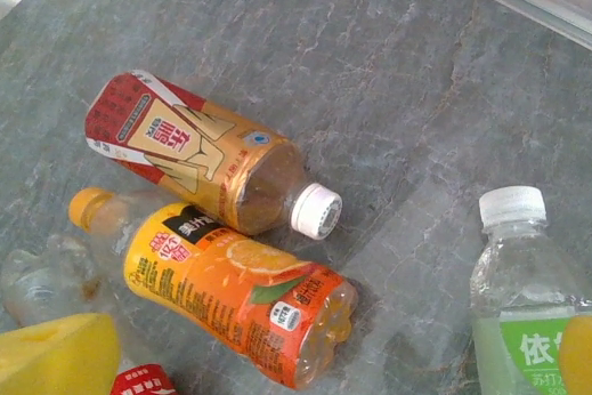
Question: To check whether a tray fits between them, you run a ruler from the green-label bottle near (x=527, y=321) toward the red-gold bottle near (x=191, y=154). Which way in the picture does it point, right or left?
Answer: left

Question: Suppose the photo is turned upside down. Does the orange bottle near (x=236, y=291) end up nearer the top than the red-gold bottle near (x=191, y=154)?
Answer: yes

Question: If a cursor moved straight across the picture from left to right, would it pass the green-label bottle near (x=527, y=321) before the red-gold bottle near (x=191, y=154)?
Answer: no

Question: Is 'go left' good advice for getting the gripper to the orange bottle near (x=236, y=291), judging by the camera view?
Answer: yes

